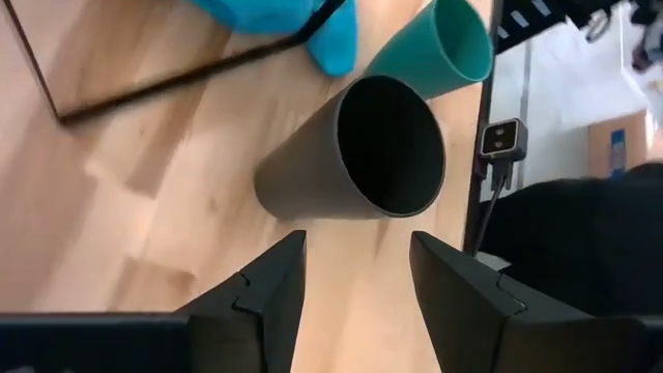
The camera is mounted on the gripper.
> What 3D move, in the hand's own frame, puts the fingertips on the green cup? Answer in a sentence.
Head 7.0 cm right, 6.4 cm up and 18.5 cm forward.
